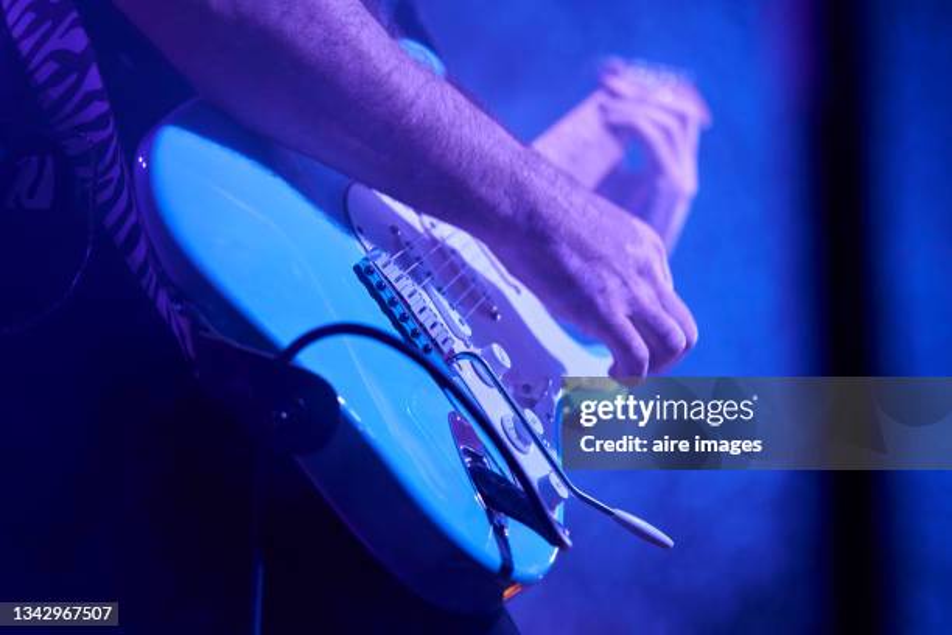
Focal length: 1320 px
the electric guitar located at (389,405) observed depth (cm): 72
